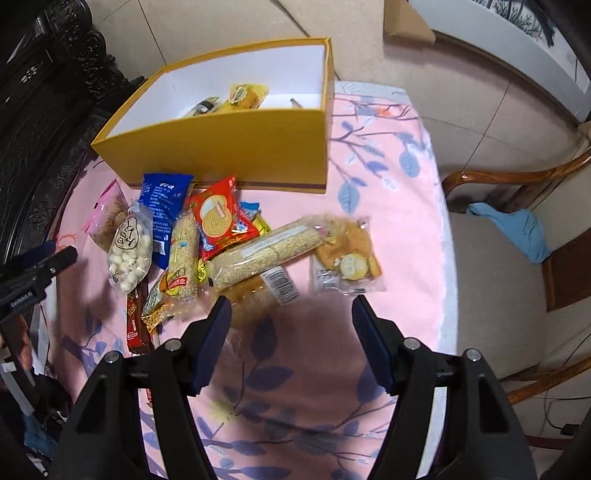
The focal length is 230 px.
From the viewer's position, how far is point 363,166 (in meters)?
0.273

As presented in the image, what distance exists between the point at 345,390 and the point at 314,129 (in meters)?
0.233

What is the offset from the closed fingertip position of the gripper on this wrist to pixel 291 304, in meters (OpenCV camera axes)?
(-0.002, 0.025, 0.087)

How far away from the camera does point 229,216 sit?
0.205m

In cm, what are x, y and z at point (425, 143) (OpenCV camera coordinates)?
(20.0, -14.9, 27.8)

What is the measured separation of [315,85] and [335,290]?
33.9 centimetres

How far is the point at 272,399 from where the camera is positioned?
178 millimetres

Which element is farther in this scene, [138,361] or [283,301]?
[283,301]

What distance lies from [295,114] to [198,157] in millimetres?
124

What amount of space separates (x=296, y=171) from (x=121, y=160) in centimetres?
24.7

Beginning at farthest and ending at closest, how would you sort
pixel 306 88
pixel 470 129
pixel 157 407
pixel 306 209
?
pixel 470 129 → pixel 306 88 → pixel 306 209 → pixel 157 407

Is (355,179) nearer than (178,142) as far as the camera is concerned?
No

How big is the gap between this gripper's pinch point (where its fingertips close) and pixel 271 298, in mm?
57

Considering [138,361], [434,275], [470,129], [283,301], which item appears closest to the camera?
[138,361]

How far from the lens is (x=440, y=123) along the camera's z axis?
1.366ft

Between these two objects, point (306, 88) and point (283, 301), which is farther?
point (306, 88)

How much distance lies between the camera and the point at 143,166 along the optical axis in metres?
0.246

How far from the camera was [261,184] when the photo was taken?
0.856 ft

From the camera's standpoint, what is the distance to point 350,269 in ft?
0.635

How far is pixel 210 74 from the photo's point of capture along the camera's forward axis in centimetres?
31.5

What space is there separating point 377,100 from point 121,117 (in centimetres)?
44.4

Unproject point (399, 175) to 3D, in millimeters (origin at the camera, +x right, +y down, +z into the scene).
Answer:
(136, -84, 261)

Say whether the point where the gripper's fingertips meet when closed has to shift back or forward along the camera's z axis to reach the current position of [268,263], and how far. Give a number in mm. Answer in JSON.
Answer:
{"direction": "forward", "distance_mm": 58}

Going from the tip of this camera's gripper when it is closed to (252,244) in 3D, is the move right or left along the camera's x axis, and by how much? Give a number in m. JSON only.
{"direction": "left", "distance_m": 0.035}

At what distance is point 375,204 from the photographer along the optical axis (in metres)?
0.249

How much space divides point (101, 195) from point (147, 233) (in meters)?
0.088

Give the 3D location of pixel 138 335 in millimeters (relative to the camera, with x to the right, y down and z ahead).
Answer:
(-163, 100, 184)
